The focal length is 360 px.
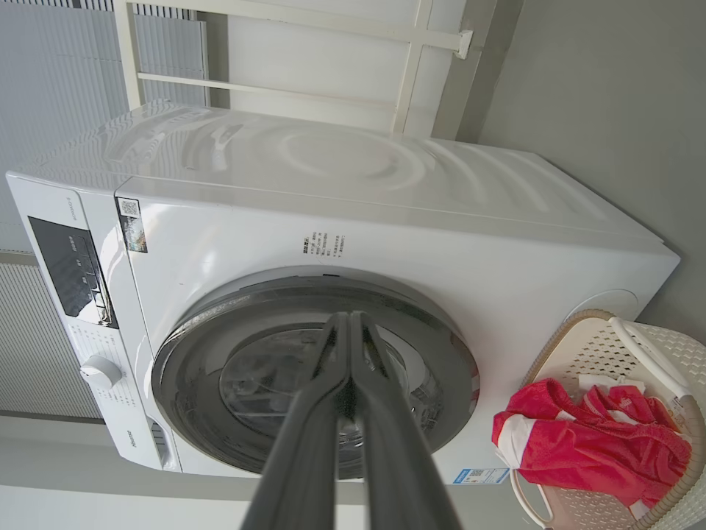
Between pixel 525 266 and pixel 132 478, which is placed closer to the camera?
pixel 525 266

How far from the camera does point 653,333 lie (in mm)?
401

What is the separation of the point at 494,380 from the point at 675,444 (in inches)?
9.03

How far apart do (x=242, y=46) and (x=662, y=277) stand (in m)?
1.32

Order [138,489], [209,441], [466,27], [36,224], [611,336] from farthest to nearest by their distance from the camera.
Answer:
[138,489] → [466,27] → [209,441] → [611,336] → [36,224]

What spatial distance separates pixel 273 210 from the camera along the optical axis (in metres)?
0.41

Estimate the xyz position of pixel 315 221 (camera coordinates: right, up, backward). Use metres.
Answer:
(-0.045, 0.050, -0.420)

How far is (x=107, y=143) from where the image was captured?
0.53 metres

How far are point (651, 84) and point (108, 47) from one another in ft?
4.49

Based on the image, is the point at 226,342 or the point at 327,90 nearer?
the point at 226,342

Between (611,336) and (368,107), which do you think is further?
(368,107)

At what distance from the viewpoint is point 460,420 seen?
56.3cm

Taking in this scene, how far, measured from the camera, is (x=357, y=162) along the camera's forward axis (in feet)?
2.03

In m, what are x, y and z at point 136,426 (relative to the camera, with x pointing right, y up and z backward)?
(-0.416, -0.309, -0.645)

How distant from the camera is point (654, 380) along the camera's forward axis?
0.50 m

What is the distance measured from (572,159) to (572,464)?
22.18 inches

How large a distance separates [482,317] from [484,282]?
6.0 cm

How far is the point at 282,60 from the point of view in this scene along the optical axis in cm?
126.7

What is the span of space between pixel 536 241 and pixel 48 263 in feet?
2.03

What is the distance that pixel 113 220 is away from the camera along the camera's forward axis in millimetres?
409

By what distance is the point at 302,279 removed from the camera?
1.410ft

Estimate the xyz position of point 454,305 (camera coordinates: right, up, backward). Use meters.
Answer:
(0.136, -0.055, -0.494)

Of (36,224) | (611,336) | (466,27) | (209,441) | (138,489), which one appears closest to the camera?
(36,224)
